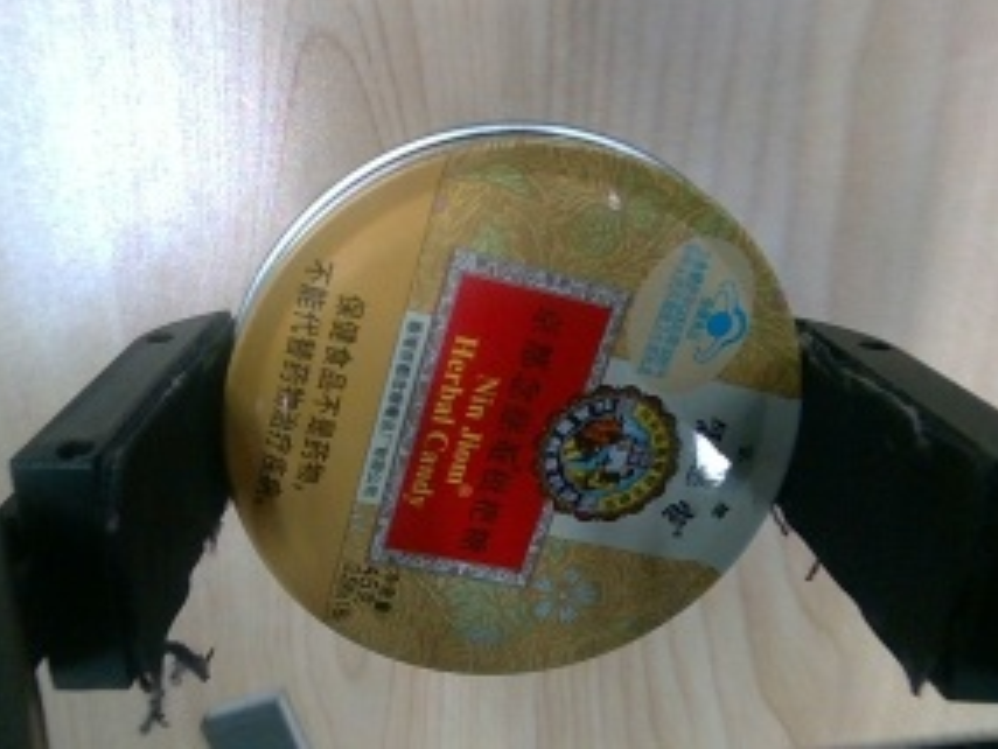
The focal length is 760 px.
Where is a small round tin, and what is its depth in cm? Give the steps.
Position in the image: (513, 383)
Opposite edges: (229, 399), (796, 399)
Apparent size = 796 - 229 = 567 px
True size ≈ 6.6 cm
Depth = focal length * true size / apparent size = 760 * 6.6 / 567 = 8.8 cm
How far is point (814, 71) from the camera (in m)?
0.15
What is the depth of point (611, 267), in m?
0.08
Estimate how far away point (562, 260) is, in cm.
8.0
